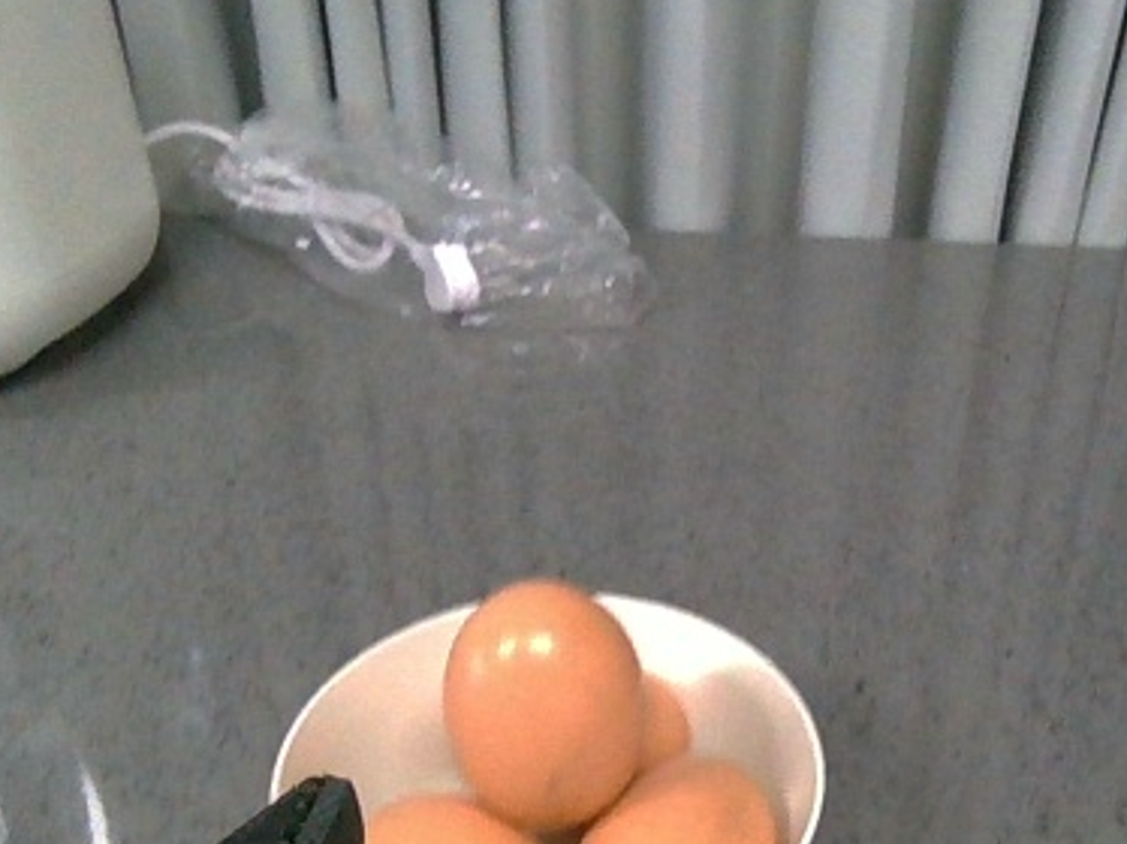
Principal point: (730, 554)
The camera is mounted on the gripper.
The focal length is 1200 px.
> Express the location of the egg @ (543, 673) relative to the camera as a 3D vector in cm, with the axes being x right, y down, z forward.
(-3.7, 2.4, 24.0)
